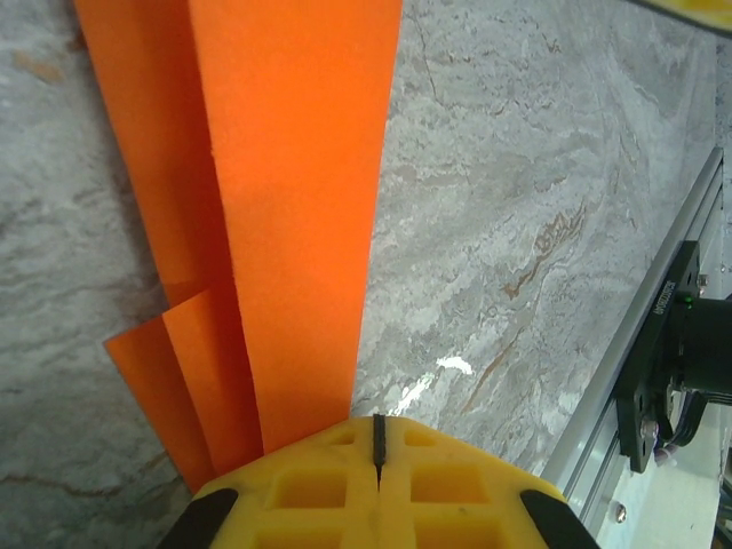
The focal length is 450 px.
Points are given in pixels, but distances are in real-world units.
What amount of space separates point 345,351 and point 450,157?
6.2 cm

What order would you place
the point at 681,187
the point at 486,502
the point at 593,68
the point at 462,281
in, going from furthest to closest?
the point at 681,187, the point at 593,68, the point at 462,281, the point at 486,502

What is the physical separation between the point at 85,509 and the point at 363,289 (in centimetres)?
5.2

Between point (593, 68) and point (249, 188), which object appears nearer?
point (249, 188)

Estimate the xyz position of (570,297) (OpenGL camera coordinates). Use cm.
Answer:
(8.3, -0.9, -18.6)

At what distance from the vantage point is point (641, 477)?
0.295 m

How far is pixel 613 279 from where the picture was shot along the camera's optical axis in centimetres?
23.0

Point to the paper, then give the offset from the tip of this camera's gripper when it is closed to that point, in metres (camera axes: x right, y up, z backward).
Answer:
(286,172), offset (-0.014, 0.051, 0.025)

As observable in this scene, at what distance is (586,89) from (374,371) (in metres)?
0.157

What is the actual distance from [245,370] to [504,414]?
0.106 m

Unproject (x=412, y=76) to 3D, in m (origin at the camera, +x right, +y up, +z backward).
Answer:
(0.009, 0.046, -0.104)

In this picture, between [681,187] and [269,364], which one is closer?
[269,364]

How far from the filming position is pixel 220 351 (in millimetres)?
68

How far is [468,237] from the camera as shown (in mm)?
126

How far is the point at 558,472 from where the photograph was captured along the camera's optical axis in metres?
0.191

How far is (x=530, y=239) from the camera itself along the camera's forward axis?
15.5cm

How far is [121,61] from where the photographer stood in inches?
2.20

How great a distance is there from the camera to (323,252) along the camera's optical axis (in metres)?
0.075
